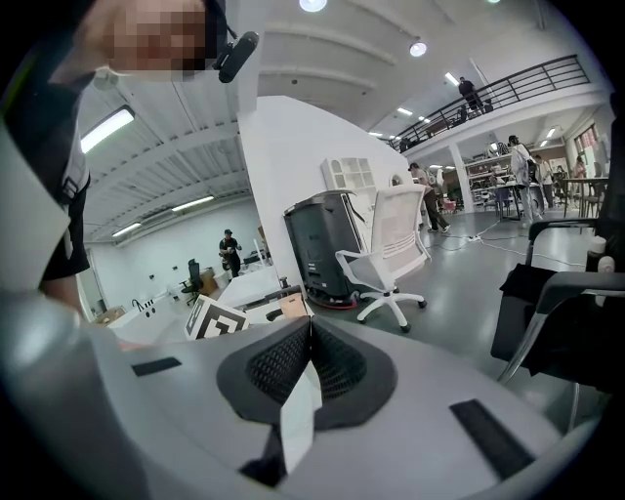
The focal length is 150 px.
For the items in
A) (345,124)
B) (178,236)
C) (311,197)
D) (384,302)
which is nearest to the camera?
(384,302)

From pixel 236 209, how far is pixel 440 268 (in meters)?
5.109

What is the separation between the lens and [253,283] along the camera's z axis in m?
1.135

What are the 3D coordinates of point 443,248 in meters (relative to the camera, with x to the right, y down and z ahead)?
(2.109, 0.053, 1.937)

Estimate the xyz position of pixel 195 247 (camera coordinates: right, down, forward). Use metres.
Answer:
(-3.676, 0.071, 3.916)

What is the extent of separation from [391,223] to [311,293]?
3.679 feet

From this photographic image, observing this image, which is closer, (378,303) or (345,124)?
(378,303)

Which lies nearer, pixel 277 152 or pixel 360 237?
pixel 360 237

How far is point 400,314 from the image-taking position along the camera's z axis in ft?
2.814

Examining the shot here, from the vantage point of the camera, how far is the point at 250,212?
4.508m

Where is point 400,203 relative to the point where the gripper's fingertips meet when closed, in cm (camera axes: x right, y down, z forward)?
(46.9, -27.4, 59.4)

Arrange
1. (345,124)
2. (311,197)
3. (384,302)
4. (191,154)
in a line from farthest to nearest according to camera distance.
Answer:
(345,124)
(191,154)
(311,197)
(384,302)

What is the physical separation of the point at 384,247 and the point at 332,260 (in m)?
0.529

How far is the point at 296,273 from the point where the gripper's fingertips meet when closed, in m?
1.551

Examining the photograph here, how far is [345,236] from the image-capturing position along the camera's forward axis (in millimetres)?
1277

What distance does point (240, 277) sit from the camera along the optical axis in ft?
4.571

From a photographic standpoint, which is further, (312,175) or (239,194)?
(239,194)

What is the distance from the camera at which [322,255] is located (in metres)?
1.266

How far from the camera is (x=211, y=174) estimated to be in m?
2.799

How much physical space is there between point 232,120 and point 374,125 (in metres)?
7.149

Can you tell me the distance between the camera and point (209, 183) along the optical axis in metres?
3.004

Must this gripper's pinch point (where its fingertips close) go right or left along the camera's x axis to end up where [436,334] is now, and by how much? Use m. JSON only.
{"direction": "right", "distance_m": 0.770}

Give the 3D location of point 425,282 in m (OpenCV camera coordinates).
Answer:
(1.138, 0.381, 1.272)

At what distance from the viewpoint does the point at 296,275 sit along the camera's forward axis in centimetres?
162.4

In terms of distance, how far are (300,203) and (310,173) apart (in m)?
1.512

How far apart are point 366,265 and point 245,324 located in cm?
79.1

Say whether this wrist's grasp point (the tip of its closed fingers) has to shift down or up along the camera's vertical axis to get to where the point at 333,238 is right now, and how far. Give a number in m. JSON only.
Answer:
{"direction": "up", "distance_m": 0.108}
